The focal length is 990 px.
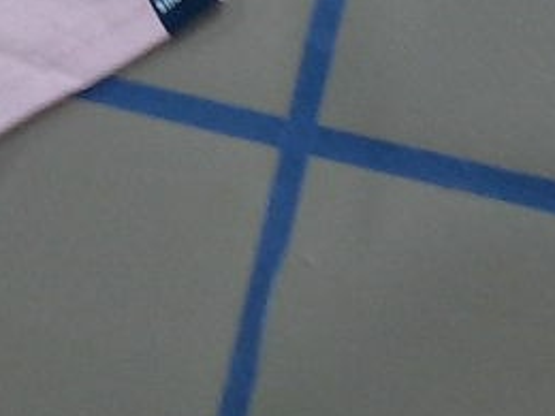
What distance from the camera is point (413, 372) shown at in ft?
0.992

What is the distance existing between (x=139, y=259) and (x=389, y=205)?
0.083m

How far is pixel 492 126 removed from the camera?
0.297 metres

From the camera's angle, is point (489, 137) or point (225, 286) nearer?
point (489, 137)

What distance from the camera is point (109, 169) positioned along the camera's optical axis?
332 mm

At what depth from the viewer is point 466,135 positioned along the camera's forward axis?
299mm

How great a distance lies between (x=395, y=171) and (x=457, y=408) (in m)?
0.075

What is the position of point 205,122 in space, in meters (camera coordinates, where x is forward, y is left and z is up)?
(0.323, 0.022, 0.027)

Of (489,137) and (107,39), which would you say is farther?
(107,39)

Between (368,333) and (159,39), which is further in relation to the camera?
(159,39)

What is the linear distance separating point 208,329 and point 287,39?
95 mm

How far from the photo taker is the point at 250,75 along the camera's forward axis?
0.319m

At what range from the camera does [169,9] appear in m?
0.327

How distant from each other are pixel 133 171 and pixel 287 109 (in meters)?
0.054

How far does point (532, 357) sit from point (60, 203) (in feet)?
0.523

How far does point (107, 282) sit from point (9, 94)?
7.1 cm

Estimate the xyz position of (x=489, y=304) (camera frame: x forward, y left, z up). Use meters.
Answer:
(0.296, -0.064, -0.029)

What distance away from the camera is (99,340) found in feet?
1.088

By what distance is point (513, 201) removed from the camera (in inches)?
11.59

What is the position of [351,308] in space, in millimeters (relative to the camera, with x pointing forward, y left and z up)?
(308, -23, -31)

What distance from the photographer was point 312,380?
0.311m
